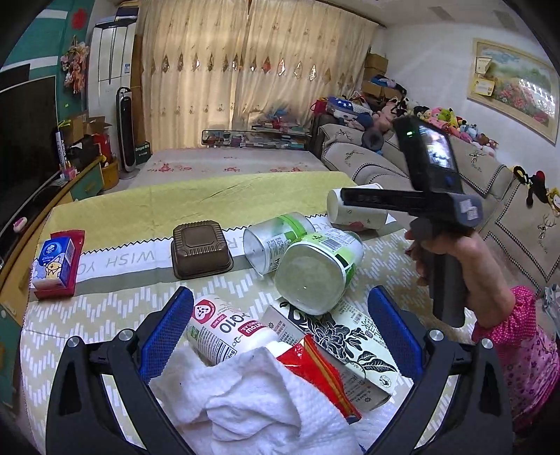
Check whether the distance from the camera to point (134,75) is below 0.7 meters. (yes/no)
No
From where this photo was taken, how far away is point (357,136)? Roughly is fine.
1.9 meters
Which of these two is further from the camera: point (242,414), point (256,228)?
Point (256,228)
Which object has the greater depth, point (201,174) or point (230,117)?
Point (230,117)
